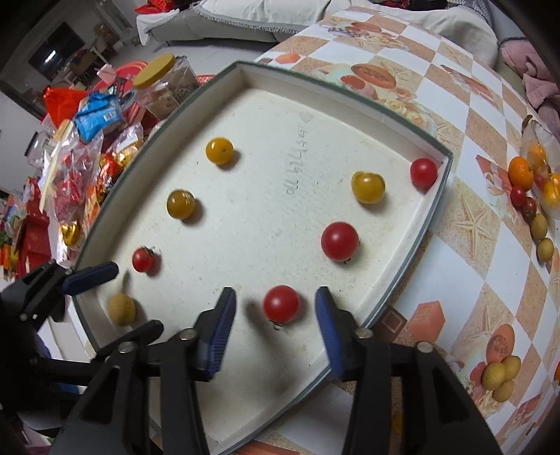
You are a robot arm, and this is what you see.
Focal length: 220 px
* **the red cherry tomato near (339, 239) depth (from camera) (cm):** 11.6
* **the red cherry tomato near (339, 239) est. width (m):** 0.022
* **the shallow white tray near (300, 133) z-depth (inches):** 6.3
